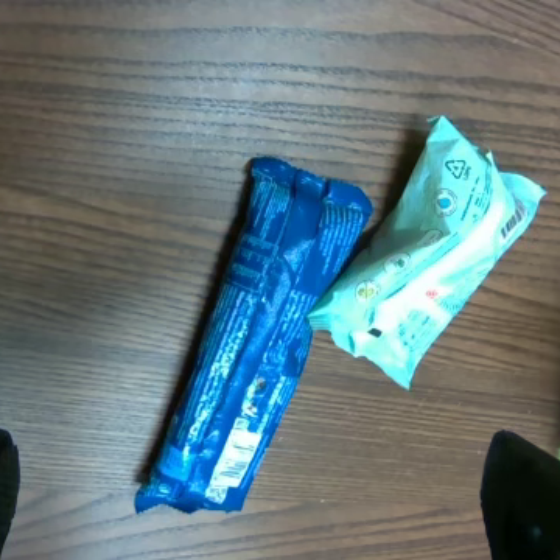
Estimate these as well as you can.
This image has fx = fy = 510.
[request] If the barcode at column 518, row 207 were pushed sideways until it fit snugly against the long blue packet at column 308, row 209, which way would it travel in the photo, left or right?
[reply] Left
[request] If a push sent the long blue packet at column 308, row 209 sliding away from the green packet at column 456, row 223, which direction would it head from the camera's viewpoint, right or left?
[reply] Left
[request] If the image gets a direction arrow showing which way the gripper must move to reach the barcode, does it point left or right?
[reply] Right
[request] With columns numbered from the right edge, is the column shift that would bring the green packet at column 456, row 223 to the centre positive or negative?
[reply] Positive
